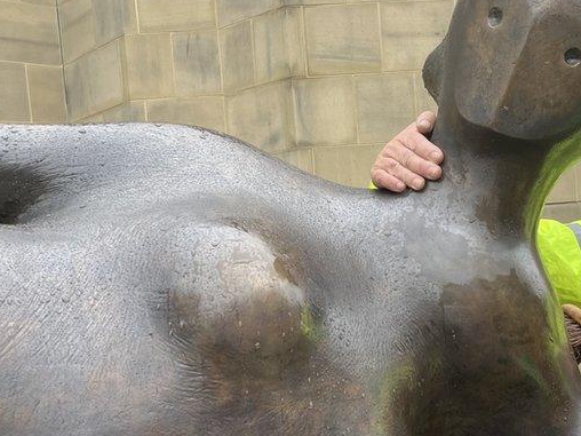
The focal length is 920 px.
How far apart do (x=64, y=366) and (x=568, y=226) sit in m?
1.36

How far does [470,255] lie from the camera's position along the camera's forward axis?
1.19 meters

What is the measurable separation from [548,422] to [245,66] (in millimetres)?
3016

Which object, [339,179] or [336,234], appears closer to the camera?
[336,234]

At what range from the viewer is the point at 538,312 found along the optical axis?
1.21 meters

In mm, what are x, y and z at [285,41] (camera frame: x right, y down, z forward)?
(-19, -722, 3808)

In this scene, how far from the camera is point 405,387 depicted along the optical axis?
113cm

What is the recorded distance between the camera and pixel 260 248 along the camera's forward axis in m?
1.02

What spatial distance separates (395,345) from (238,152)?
32 centimetres

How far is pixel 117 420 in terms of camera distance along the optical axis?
0.96 m

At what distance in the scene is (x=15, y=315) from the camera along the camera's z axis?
98 cm

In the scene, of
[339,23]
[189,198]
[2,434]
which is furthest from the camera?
[339,23]

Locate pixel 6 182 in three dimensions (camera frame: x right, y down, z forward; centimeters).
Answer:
(-35, -4, 119)

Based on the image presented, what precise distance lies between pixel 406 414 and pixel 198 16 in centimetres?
330

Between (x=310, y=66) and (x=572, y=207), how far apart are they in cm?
141

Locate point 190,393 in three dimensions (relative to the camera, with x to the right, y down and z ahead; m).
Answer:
(-0.10, 0.18, 0.98)

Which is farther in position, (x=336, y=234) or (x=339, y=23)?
(x=339, y=23)

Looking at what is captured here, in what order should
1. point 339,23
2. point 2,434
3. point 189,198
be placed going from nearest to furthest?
point 2,434 → point 189,198 → point 339,23

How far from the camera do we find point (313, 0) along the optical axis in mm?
3779

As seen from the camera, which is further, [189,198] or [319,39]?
[319,39]

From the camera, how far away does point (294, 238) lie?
112 cm

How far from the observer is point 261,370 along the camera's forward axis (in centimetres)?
100

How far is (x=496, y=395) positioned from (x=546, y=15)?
496mm
